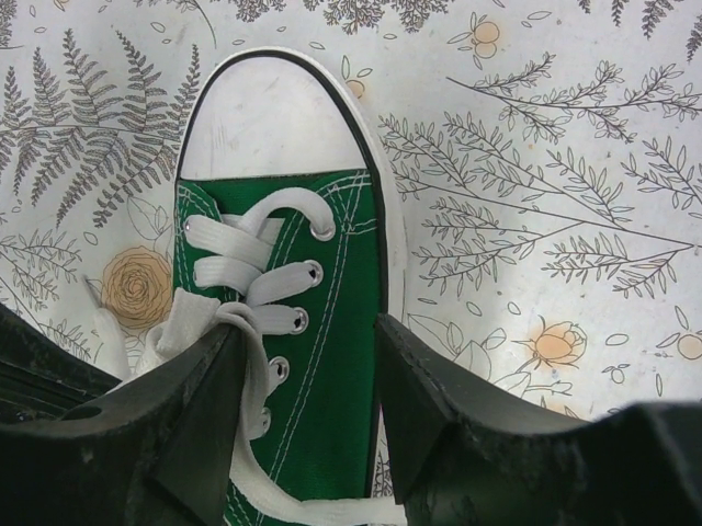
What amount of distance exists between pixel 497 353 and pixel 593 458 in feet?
0.532

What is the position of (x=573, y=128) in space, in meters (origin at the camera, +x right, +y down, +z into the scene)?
(0.090, -0.055, 0.201)

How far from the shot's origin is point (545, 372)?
19.4cm

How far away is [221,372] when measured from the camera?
106mm

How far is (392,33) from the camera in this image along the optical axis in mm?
213

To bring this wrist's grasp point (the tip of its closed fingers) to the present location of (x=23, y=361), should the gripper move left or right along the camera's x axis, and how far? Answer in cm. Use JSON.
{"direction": "left", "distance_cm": 6.4}

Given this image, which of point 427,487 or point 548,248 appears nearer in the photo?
point 427,487

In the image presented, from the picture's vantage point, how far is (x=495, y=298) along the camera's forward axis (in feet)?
0.652

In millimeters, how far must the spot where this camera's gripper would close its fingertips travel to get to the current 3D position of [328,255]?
32

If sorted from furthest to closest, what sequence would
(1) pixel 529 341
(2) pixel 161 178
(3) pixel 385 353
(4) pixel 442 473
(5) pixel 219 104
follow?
(2) pixel 161 178 → (1) pixel 529 341 → (5) pixel 219 104 → (3) pixel 385 353 → (4) pixel 442 473

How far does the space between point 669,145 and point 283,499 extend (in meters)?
0.198

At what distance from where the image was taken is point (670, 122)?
19.8 centimetres

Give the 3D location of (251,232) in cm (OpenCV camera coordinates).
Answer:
(-3.5, -1.0, 16.3)

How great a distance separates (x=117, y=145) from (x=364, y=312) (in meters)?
0.149

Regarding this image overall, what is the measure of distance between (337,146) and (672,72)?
139 millimetres

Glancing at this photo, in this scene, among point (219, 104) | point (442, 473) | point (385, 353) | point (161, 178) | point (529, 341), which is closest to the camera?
point (442, 473)

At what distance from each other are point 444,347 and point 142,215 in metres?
0.151

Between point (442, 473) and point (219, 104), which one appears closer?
point (442, 473)

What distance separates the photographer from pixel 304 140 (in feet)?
0.562

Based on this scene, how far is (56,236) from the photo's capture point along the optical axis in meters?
0.222

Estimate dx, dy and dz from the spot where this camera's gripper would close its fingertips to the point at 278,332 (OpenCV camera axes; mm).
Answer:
(-11, 3, 9)

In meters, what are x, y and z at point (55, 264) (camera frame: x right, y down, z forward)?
(-0.146, 0.001, 0.221)

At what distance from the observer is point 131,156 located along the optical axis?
22.2 centimetres

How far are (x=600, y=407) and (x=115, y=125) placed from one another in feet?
0.814

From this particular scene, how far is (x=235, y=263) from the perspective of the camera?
0.159m

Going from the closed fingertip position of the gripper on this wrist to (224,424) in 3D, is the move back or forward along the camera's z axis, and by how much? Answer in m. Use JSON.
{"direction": "back", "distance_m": 0.038}
